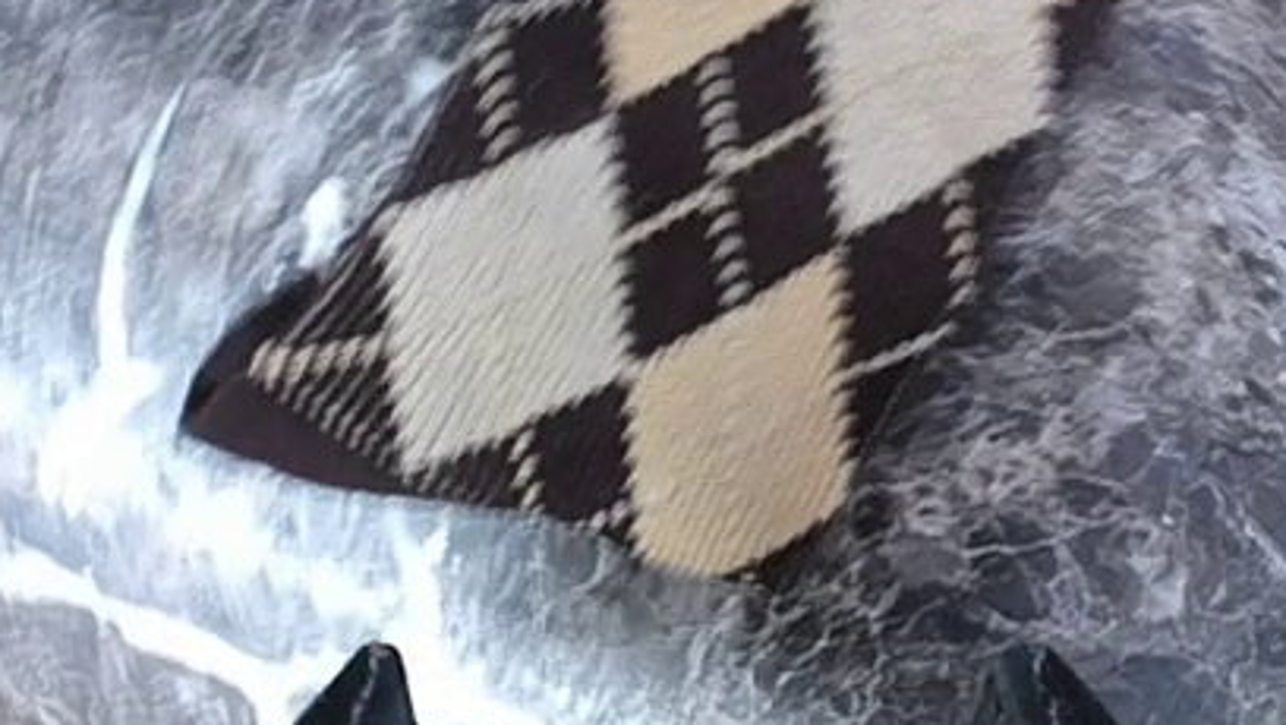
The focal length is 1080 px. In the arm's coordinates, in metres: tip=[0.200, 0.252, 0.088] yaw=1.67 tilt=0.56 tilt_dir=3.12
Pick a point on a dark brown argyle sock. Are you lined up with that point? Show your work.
Dark brown argyle sock: at (641, 297)
Spot straight below the gripper: (668, 476)
Error right in the image ≈ -0.004 m
Error up in the image ≈ 0.024 m
Image right, in the arm's axes = (cos(yaw), sin(yaw)) = (cos(1.67), sin(1.67)) = (-0.099, 0.995)
Image up, in the arm's axes = (-sin(yaw), cos(yaw)) = (-0.995, -0.099)
Move = error right * image right + error up * image up = -0.004 * (-0.099, 0.995) + 0.024 * (-0.995, -0.099) = (-0.023, -0.006) m
Target = tip + move = (0.200, 0.252) + (-0.023, -0.006) = (0.177, 0.246) m
Distance to move = sqrt((-0.023)^2 + (-0.006)^2) = 0.024 m
Lined up (within 0.02 m)? 0.024 >= 0.02, so no
